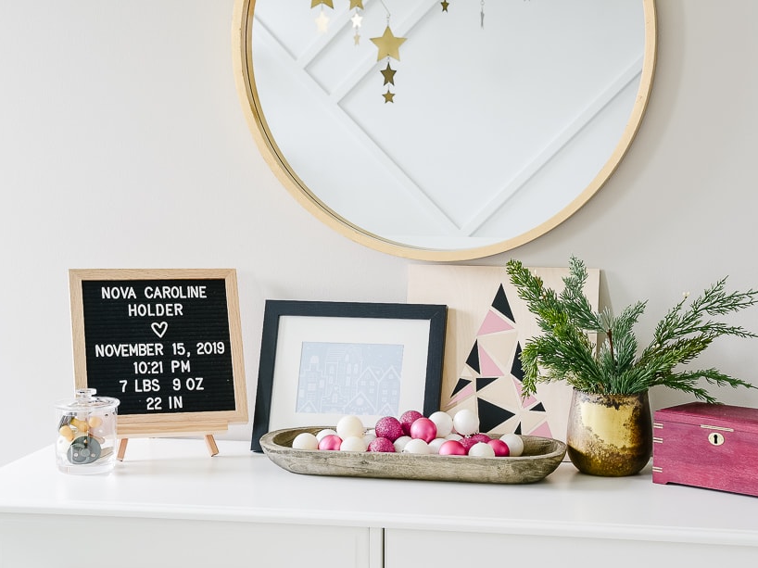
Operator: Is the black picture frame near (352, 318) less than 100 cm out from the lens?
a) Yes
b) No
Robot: b)
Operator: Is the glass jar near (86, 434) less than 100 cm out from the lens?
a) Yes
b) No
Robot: b)
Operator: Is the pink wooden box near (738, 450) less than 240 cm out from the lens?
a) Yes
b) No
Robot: a)
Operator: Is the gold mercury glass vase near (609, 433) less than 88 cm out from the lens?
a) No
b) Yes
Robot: a)
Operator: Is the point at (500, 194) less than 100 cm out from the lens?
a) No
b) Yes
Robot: a)
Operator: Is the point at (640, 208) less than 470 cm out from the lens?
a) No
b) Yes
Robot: b)
